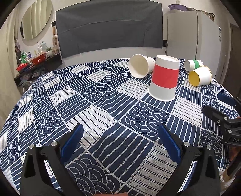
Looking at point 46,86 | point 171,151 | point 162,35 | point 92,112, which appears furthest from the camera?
point 162,35

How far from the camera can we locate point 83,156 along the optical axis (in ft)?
0.353

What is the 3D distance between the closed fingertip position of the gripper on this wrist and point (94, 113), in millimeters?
68

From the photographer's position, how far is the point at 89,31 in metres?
0.709

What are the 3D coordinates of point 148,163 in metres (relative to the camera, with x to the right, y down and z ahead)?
(0.038, 0.087, 0.098)

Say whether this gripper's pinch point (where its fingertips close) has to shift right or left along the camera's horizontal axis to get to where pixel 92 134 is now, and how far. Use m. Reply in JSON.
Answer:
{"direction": "left", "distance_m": 0.045}

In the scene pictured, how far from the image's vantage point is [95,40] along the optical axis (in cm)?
78.0

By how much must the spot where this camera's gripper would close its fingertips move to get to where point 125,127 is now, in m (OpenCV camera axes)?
(0.009, 0.013, 0.018)

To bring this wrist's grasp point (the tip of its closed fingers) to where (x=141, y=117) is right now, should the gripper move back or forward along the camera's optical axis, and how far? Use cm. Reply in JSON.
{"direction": "forward", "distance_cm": 3.2}

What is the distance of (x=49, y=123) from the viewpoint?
152mm

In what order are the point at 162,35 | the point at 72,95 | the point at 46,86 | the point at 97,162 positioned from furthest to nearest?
1. the point at 162,35
2. the point at 46,86
3. the point at 72,95
4. the point at 97,162

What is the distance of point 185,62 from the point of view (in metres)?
0.330

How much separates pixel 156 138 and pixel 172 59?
155 mm

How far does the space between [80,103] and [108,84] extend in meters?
0.099

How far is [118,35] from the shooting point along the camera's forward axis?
78.2cm

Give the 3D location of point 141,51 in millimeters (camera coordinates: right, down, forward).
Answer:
(240, -518, 922)

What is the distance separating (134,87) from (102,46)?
0.802 metres

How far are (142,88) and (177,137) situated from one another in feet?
0.584

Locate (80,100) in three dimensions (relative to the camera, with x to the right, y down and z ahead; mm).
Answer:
(-95, 5, 210)

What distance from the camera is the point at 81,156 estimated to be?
4.19 inches

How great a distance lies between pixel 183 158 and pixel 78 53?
3.504 ft

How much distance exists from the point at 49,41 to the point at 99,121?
112.3 centimetres

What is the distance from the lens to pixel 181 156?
53 mm

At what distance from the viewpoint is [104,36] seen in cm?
76.9

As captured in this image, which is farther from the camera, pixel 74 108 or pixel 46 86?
pixel 46 86

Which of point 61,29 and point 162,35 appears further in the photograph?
point 162,35

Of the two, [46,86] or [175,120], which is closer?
[175,120]
